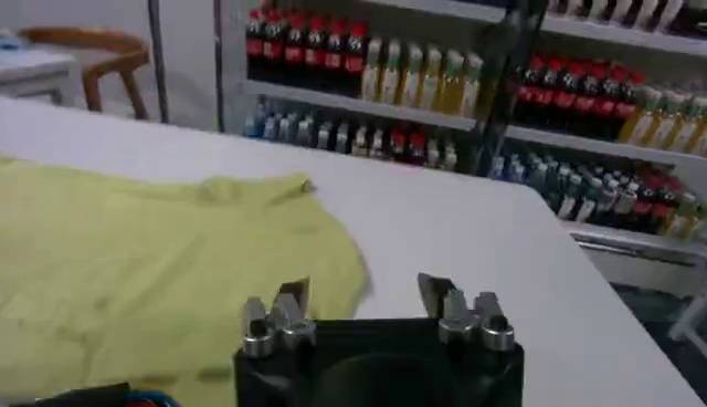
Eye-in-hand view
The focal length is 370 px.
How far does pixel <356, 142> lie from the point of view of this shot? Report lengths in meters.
about 1.42 m

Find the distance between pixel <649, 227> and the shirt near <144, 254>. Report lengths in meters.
about 1.76 m

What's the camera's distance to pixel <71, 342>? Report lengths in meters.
about 0.27 m

